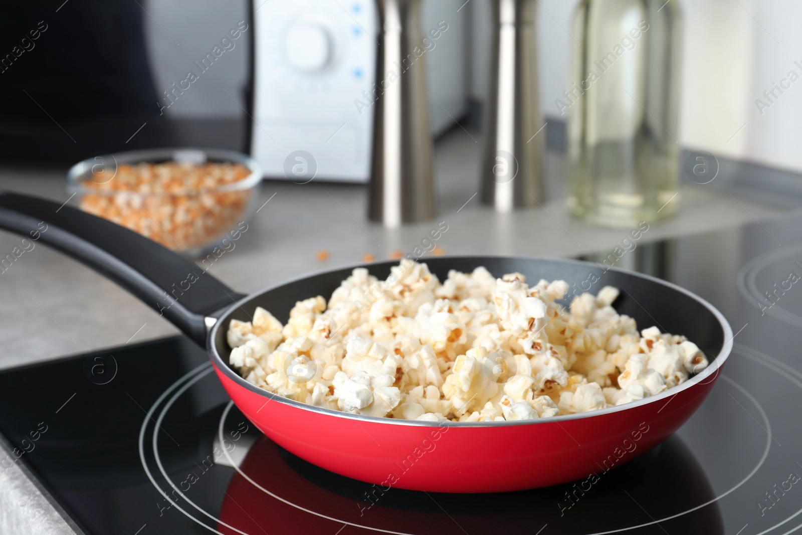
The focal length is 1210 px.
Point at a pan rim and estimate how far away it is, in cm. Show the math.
Location: (515, 422)
Opposite edges: (210, 354), (732, 350)
Apparent size = sqrt((732 - 210)^2 + (354 - 350)^2) = 522 px
True size ≈ 22.8 cm
Depth = focal length * true size / apparent size = 1210 * 22.8 / 522 = 52.9 cm
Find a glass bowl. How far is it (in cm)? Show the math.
Location: (170, 192)
Opposite edges: (67, 186), (256, 197)
Apparent size = sqrt((256 - 67)^2 + (197 - 186)^2) = 189 px
True size ≈ 14.1 cm
Depth = focal length * true size / apparent size = 1210 * 14.1 / 189 = 90.3 cm
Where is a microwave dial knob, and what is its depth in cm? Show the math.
Location: (309, 46)
Opposite edges: (301, 21), (317, 71)
Apparent size = sqrt((317 - 301)^2 + (71 - 21)^2) = 52 px
True size ≈ 4.4 cm
Depth = focal length * true size / apparent size = 1210 * 4.4 / 52 = 102.4 cm
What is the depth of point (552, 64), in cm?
116.3
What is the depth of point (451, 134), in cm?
126.1
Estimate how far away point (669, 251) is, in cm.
84.5
